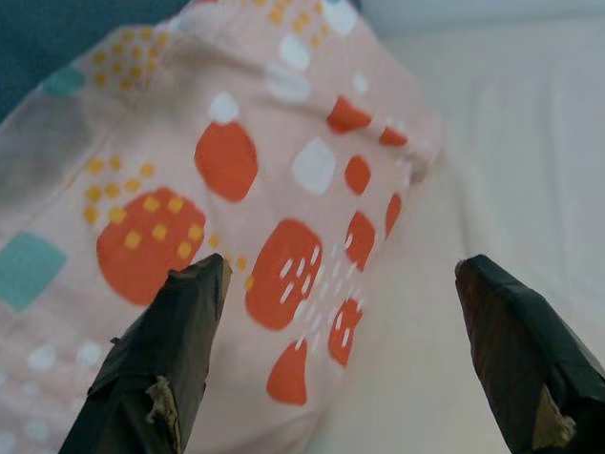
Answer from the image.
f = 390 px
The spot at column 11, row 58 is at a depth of 309 millimetres.
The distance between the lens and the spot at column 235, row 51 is 306 millimetres.
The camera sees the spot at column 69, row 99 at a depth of 239 millimetres.
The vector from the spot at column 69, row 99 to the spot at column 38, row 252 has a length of 97 millimetres.
